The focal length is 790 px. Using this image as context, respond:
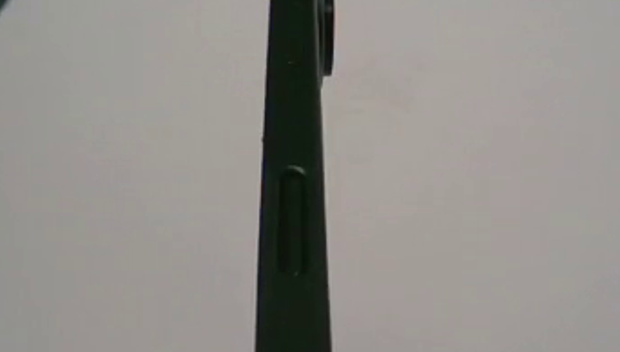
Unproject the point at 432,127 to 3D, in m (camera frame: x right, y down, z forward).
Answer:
(0.078, -0.029, 0.513)

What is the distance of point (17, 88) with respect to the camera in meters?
0.62

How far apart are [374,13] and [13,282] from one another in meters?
0.34

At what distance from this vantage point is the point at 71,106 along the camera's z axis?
1.957 feet

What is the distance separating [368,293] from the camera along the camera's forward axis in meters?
0.52

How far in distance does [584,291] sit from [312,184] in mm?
405

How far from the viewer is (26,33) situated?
0.62m

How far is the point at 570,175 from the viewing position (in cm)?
48.0

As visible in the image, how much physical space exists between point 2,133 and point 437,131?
343 mm

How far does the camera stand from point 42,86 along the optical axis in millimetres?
609

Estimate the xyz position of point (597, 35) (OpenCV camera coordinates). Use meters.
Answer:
(0.170, -0.082, 0.485)

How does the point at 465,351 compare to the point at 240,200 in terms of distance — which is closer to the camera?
the point at 465,351

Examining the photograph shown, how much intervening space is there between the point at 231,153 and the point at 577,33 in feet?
0.76

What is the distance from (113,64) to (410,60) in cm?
21.9

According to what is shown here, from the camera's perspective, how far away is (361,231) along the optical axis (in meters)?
0.52

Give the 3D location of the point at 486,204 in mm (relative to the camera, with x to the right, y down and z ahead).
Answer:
(110, 18, 496)

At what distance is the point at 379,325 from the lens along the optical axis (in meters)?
0.51

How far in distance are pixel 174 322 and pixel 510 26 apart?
296 mm

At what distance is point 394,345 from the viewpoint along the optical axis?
50.7 centimetres

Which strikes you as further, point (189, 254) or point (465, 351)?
point (189, 254)
